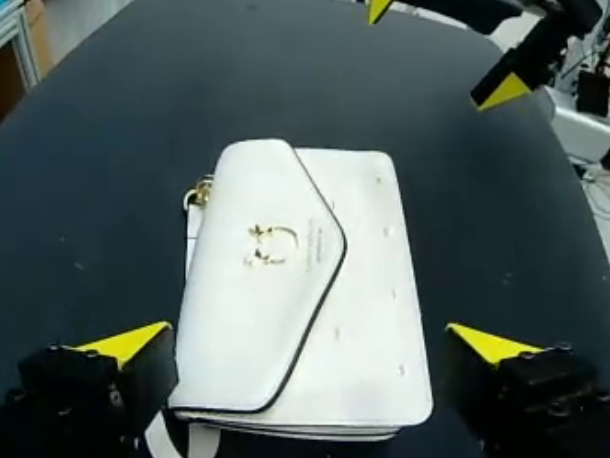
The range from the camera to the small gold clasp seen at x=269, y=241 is 230 millimeters.
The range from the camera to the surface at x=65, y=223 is 280 millimeters.
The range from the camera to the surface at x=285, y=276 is 215 millimeters.
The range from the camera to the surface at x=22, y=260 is 253 millimeters.
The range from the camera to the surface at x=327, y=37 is 528 millimeters.
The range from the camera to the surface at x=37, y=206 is 285 millimeters.
